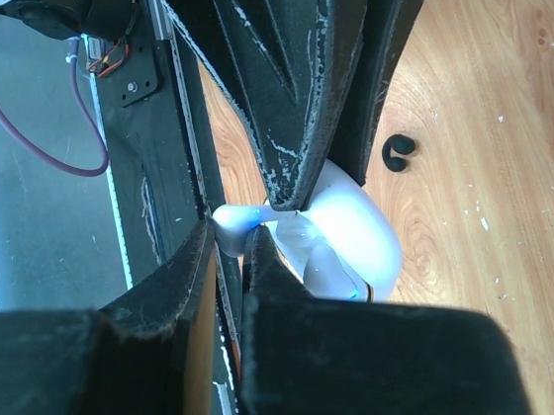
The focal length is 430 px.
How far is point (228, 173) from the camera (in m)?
0.408
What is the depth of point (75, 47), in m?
0.533
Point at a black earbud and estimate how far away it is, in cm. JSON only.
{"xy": [400, 143], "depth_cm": 30.1}
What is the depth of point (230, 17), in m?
0.121
